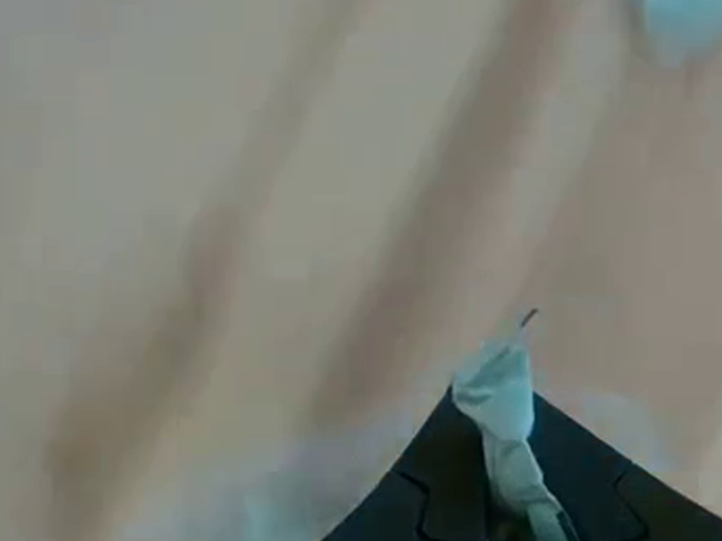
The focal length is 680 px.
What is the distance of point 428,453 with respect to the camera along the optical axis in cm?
7.8

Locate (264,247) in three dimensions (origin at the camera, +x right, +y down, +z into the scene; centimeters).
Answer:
(-2.7, -0.6, 19.7)

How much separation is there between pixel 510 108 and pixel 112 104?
11.7cm

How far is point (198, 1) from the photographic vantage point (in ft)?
0.637

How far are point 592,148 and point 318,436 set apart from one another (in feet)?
0.418

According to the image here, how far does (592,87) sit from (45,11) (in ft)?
0.534

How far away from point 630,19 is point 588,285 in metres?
0.091

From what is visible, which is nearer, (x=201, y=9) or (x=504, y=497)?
(x=504, y=497)

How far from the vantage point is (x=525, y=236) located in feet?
0.705

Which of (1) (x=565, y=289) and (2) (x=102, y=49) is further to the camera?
(1) (x=565, y=289)

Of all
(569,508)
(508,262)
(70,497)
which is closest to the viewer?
(569,508)

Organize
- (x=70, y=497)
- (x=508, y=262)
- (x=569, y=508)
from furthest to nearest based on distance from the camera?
1. (x=508, y=262)
2. (x=70, y=497)
3. (x=569, y=508)

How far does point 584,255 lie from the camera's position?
0.219 m

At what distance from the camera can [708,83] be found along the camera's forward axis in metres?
0.231

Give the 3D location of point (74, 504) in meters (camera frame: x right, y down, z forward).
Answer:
(-0.075, 0.062, 0.185)

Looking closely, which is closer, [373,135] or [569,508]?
[569,508]

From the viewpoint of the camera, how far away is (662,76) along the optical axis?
0.226 meters

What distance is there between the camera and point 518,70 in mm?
215

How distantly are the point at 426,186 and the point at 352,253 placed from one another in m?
0.031

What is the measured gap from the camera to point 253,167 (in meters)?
0.197

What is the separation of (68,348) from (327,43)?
111 mm

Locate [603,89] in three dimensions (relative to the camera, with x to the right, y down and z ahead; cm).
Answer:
(8.1, -6.0, 22.2)

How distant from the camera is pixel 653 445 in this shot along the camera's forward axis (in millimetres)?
224
